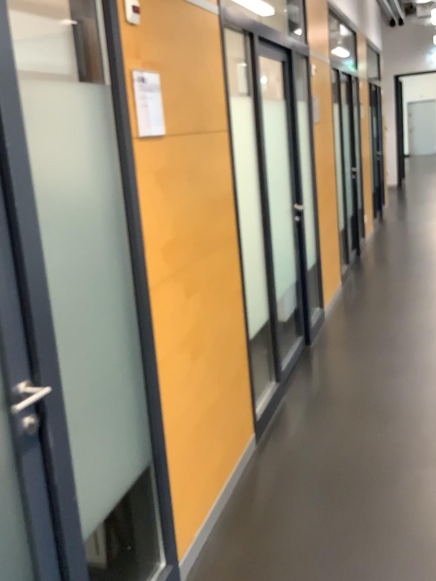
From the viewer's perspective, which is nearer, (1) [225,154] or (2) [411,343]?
(1) [225,154]

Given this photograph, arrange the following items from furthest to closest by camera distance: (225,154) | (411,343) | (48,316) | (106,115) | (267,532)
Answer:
(411,343) > (225,154) > (267,532) > (106,115) > (48,316)

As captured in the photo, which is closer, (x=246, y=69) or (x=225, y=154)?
(x=225, y=154)

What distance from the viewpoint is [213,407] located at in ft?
9.13

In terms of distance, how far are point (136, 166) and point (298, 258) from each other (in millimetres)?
2592

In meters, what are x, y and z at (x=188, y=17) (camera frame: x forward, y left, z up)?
(2.56, 0.12, 1.08)

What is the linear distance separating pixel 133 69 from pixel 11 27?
657mm

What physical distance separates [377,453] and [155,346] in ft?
4.92

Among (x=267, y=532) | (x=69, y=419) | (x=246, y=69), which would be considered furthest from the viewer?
(x=246, y=69)

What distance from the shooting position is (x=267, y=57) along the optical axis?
373 cm

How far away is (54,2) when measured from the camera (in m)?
2.36

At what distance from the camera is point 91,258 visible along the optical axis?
6.11 feet

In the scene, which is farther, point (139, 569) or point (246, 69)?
point (246, 69)

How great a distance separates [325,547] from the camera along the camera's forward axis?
2.54 meters

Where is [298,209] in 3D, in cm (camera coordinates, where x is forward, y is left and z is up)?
(447, -54, 55)

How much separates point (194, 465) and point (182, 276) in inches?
29.1

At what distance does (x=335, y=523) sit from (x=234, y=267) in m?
1.15

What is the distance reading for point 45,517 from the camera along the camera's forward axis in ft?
5.32

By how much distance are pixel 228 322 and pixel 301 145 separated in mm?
1901

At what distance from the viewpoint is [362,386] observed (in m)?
3.99

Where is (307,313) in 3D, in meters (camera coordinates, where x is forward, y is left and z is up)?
(4.72, -0.64, -0.16)

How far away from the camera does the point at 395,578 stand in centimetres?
235

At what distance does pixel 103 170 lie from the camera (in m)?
1.94
